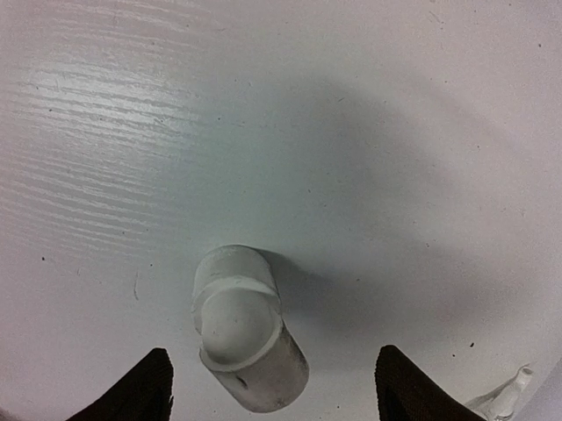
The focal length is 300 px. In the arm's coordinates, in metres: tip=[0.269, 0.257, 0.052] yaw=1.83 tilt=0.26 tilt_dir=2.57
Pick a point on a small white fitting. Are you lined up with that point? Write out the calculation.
Small white fitting: pixel (250, 351)
Where the gripper would land: (280, 360)
Offset right in the image ≈ -0.011 m
Offset up in the image ≈ 0.007 m
Image right, in the arm's axes = (cos(yaw), sin(yaw)) = (cos(1.83), sin(1.83)) = (-0.256, 0.967)
Image up, in the arm's axes = (-sin(yaw), cos(yaw)) = (-0.967, -0.256)
Move = offset right * image right + offset up * image up = -0.011 * (-0.256, 0.967) + 0.007 * (-0.967, -0.256) = (-0.004, -0.012) m
Target = tip + move = (0.269, 0.257) + (-0.004, -0.012) = (0.265, 0.245) m
Distance to move = sqrt((-0.004)^2 + (-0.012)^2) = 0.013 m
Lined up (within 0.02 m)? 0.013 < 0.02, so yes
